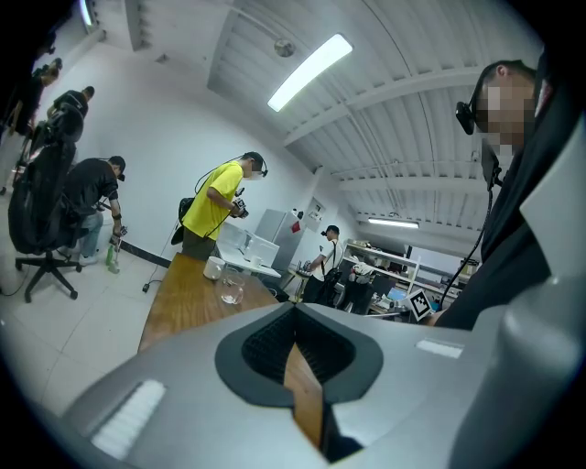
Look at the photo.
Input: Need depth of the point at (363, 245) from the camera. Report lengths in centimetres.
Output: 334.5
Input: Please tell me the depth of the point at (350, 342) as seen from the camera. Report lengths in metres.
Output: 0.064
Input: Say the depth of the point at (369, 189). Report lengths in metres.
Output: 2.406
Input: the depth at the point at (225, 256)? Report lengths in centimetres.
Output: 110.9
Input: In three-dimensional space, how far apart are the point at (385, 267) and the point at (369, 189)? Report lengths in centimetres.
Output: 208.1
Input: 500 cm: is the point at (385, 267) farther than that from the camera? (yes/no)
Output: No
